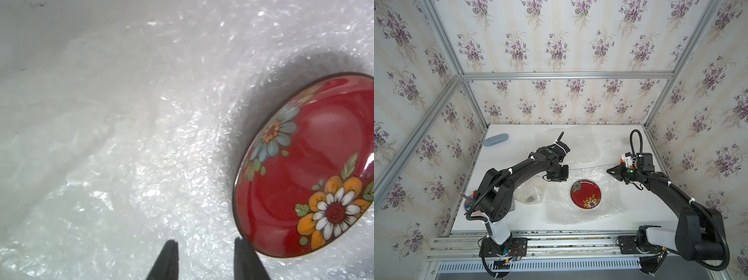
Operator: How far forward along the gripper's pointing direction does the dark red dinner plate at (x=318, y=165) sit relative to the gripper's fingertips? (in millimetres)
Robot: 102
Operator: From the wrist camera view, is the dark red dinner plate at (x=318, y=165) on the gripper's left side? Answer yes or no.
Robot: No.
